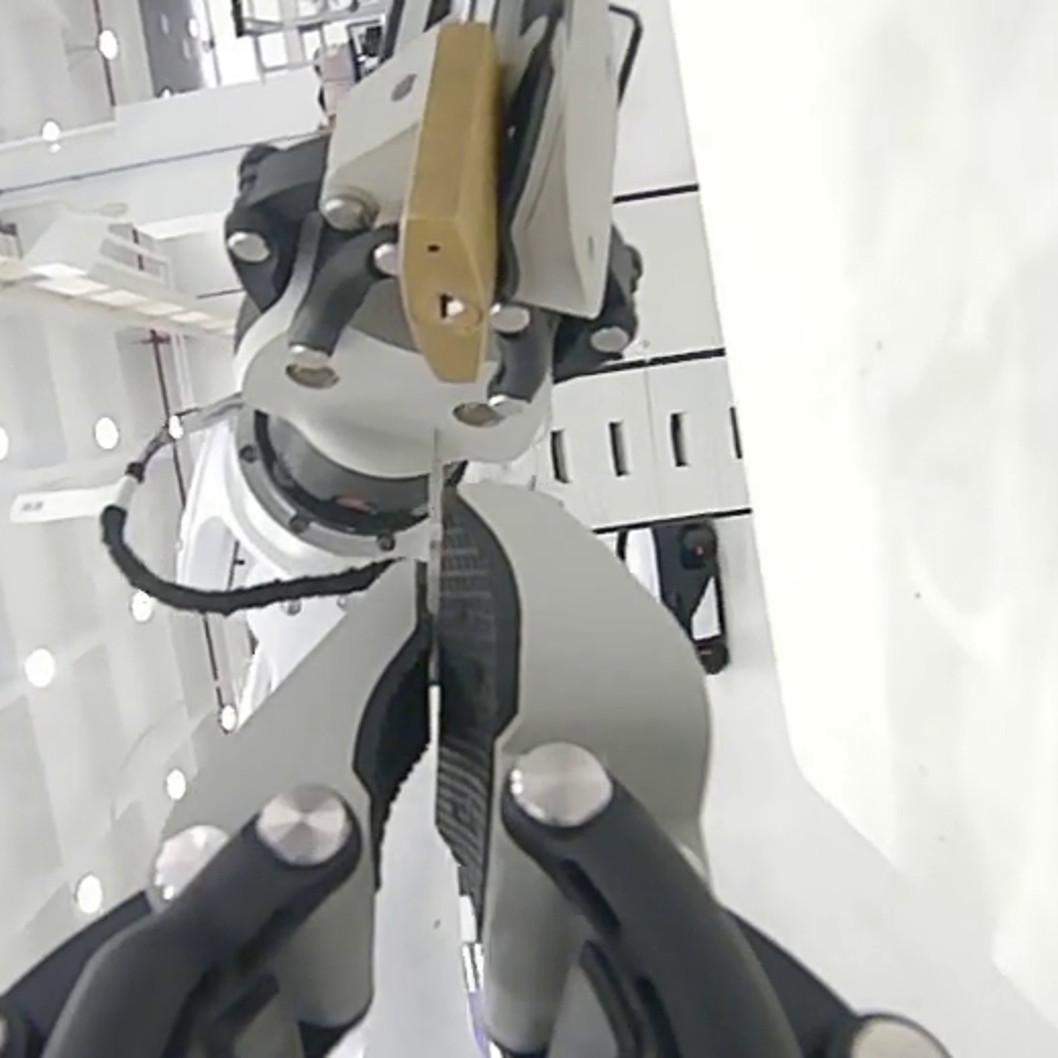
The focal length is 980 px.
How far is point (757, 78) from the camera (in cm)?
47.4
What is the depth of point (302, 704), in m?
0.116
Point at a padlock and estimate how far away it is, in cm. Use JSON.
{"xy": [453, 198], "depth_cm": 16.4}
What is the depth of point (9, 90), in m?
6.142
